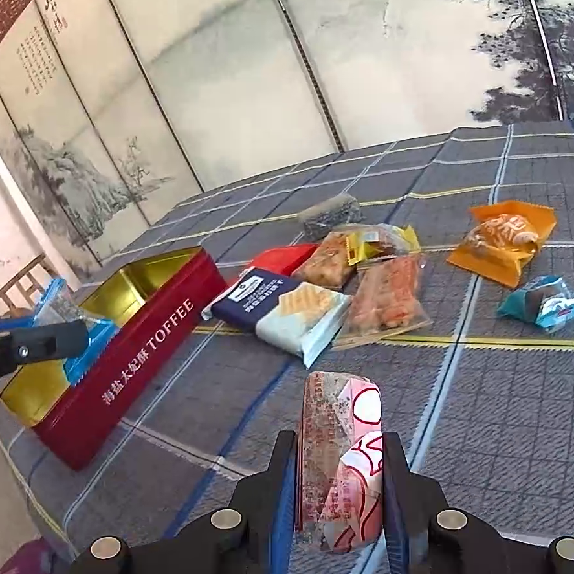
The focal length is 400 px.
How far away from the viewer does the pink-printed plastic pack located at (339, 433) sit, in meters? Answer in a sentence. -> From the lens, the pink-printed plastic pack located at (339, 433) is about 0.106 meters away.
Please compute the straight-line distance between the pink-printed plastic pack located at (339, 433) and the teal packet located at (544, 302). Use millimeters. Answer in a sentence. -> Measured point to point, the pink-printed plastic pack located at (339, 433) and the teal packet located at (544, 302) are 136 millimeters apart.
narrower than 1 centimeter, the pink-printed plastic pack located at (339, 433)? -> no
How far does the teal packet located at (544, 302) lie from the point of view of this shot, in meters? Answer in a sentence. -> The camera is separated from the teal packet located at (544, 302) by 0.181 meters.
